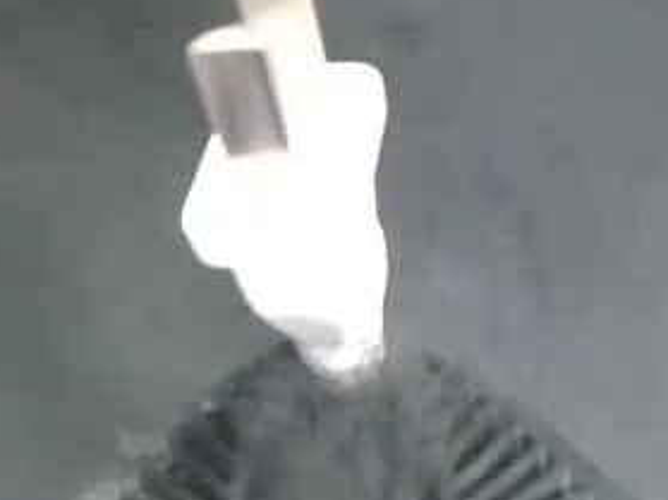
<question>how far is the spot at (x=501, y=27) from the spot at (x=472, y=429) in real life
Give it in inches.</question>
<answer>2.8 in</answer>
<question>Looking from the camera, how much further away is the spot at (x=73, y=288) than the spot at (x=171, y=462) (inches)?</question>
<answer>1.5 in</answer>
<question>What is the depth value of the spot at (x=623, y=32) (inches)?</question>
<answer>6.5 in</answer>
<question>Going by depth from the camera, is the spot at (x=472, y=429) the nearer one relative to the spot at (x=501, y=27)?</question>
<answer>Yes</answer>
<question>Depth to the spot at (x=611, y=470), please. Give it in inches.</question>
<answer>7.3 in</answer>
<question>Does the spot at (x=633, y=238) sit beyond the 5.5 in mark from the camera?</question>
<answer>Yes</answer>
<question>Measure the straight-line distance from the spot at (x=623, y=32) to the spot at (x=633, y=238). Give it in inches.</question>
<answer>1.3 in</answer>
